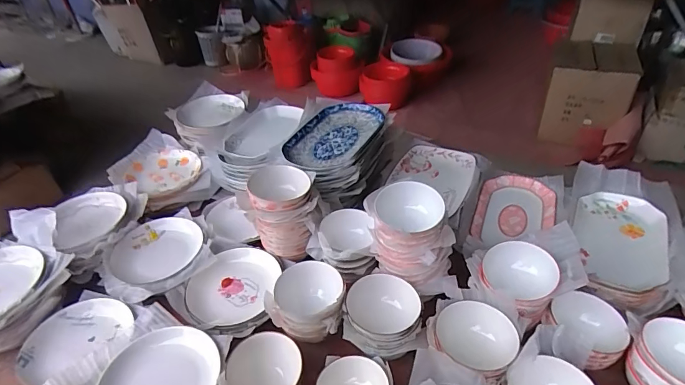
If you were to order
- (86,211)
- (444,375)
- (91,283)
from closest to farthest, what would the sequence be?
(444,375) < (91,283) < (86,211)

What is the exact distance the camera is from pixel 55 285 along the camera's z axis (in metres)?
0.83

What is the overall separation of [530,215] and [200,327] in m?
0.76

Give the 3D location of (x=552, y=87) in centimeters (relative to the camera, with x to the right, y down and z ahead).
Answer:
(102.6, -51.2, 203.3)

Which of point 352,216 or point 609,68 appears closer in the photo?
point 352,216

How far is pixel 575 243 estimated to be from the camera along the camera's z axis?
30.22 inches

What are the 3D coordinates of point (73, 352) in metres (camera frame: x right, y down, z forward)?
(-0.514, 0.307, 0.797)

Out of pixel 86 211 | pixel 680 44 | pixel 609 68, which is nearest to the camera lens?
pixel 86 211

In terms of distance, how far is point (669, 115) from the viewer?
1.79m

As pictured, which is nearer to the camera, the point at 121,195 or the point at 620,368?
the point at 620,368

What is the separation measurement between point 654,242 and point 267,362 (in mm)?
792

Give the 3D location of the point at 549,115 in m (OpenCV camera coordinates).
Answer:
(1.035, -0.384, 2.080)

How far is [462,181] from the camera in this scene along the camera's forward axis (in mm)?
1047

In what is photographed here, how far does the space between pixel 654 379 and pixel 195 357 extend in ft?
2.41

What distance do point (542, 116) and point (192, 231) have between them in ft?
5.96

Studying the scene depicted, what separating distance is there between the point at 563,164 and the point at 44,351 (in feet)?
6.90

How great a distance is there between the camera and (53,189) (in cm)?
194.7

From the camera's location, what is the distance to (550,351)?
0.66m

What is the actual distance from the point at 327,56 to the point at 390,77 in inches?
18.89

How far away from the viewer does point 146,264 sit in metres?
0.95

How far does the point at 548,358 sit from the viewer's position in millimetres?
640

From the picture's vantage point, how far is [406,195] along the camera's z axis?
0.80 m

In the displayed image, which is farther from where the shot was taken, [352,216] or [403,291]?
[352,216]
